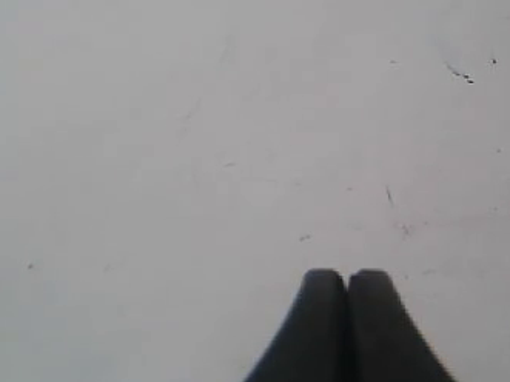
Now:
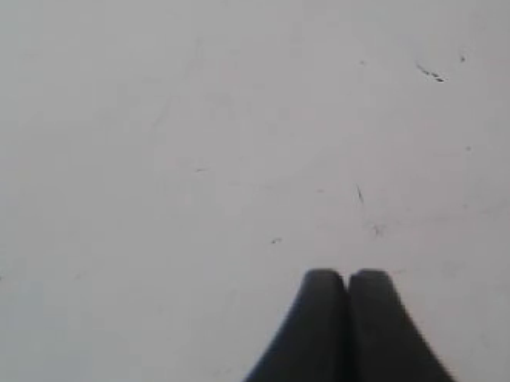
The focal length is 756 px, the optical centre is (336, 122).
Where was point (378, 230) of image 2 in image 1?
[404, 230]
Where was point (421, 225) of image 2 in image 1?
[447, 227]
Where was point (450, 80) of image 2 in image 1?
[479, 83]
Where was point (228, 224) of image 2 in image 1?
[256, 220]
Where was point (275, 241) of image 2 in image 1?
[301, 238]
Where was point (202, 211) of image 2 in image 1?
[230, 207]
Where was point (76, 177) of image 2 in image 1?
[107, 170]
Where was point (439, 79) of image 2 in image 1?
[469, 81]
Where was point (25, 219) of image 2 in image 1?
[56, 210]
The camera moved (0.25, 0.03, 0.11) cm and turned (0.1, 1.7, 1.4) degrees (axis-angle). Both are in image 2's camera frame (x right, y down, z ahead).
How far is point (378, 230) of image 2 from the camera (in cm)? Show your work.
Same point in image 1: (404, 230)
Lens distortion: small
With the camera's turn undone = (404, 230) rotated by (-0.1, -1.7, -1.4) degrees = (384, 230)
Shift in x = 384 − 378 = 6 px, too small to triangulate
Depth ≈ 27.8 cm
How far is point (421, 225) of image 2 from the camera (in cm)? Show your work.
Same point in image 1: (447, 227)
Lens distortion: small
With the camera's turn undone = (447, 227) rotated by (-0.1, -1.7, -1.4) degrees = (427, 225)
Shift in x = 427 − 421 = 6 px, too small to triangulate
Depth ≈ 27.8 cm
